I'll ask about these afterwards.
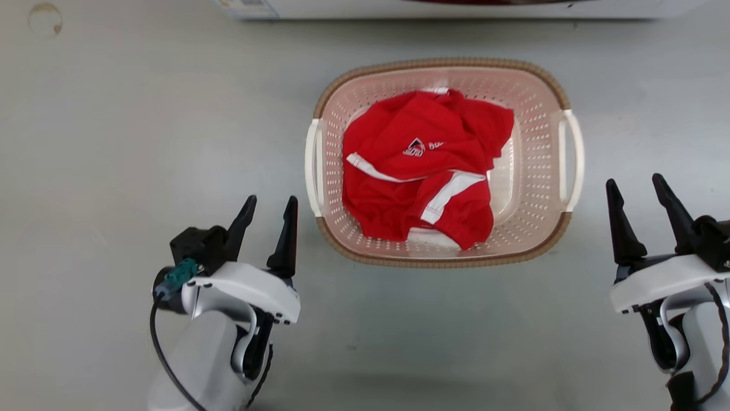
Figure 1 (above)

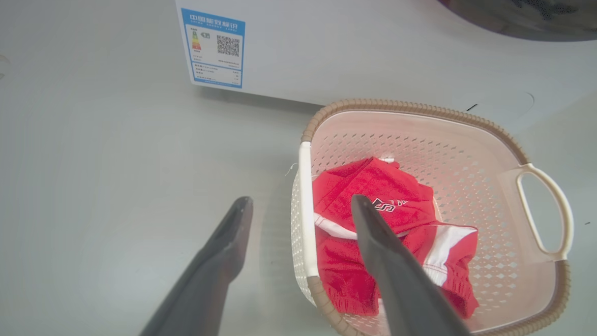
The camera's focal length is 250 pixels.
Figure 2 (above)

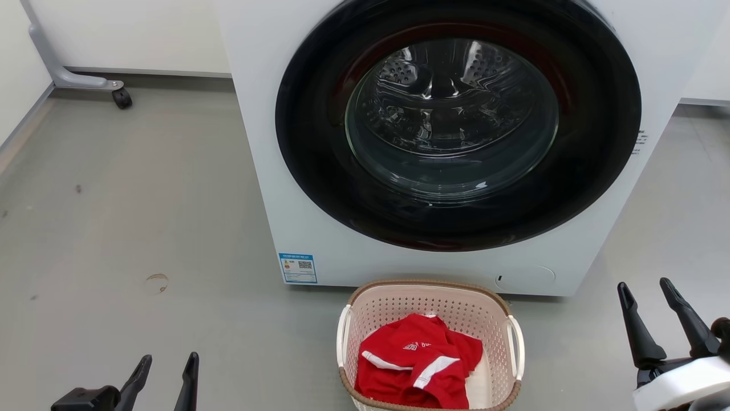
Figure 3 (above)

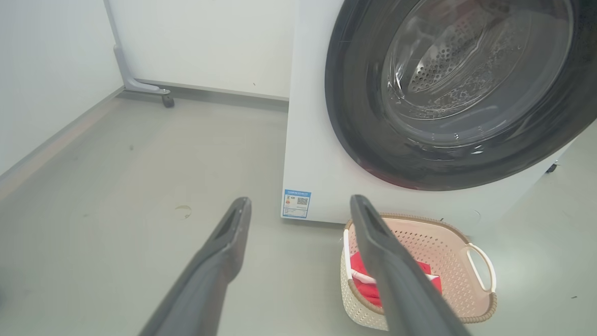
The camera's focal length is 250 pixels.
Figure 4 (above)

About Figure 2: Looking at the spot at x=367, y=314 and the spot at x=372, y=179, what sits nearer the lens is the spot at x=367, y=314.
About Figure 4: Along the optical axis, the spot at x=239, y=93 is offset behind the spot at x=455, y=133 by 71.1 centimetres.
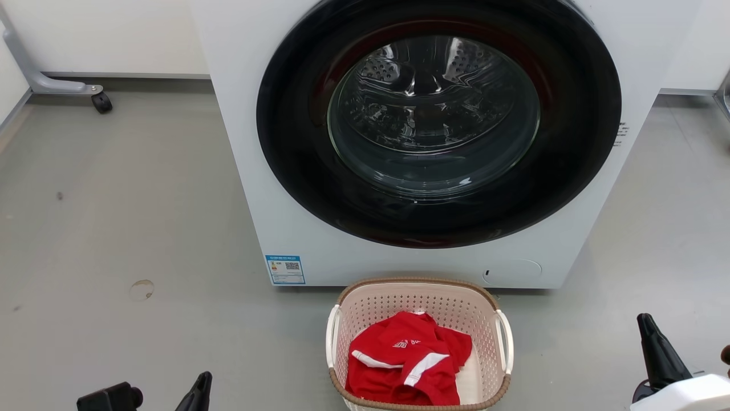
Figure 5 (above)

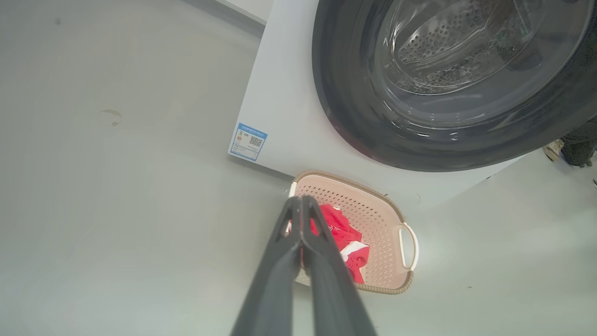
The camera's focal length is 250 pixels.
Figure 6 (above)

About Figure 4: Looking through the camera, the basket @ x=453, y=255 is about 58.6 centimetres away.
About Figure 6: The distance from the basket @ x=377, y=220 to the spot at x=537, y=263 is 94.9 centimetres.
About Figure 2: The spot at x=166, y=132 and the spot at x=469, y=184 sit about 48.4 centimetres from each other.
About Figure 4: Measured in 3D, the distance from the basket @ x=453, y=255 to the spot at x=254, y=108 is 105.3 centimetres.
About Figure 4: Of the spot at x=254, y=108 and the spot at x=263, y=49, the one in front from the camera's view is the spot at x=263, y=49.
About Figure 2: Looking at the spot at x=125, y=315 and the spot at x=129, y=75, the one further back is the spot at x=129, y=75.
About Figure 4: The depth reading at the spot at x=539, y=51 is 40.4 centimetres.
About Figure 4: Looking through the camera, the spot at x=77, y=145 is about 93.1 centimetres away.
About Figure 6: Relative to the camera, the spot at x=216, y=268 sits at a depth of 50.4 centimetres.
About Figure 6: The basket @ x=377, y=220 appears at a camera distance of 65.4 centimetres.
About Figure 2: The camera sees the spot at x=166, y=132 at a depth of 40.0 centimetres.
